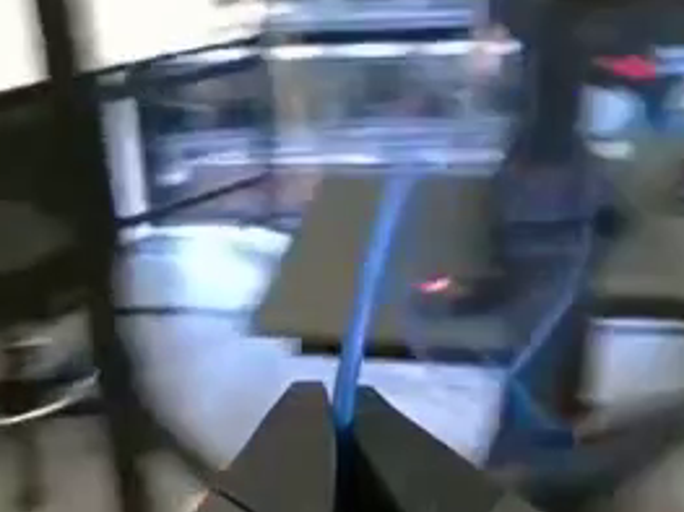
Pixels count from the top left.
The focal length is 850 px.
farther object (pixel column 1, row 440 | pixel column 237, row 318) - Pixel column 237, row 318
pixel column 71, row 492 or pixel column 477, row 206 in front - Pixel column 477, row 206
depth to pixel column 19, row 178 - 2.70 m
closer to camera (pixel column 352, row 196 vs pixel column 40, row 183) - Pixel column 352, row 196
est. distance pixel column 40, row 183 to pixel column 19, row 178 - 0.08 m
